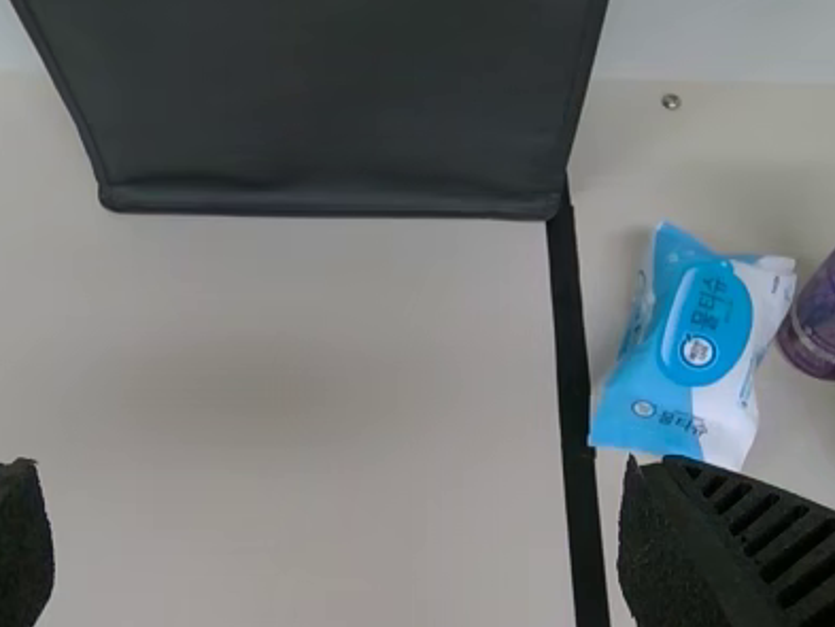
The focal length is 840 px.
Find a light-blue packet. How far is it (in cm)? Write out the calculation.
Pixel: (706, 313)
Edge pixels: (628, 333), (754, 370)
Size in the image = √((754 - 628)² + (370 - 333)²) = 131 px
Physical size ≈ 7.1 cm
Distance = focal length × physical size / size in the image = 840 × 7.1 / 131 = 45.5 cm
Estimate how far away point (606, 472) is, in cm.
47.3
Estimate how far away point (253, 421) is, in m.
0.483
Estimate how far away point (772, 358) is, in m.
0.508
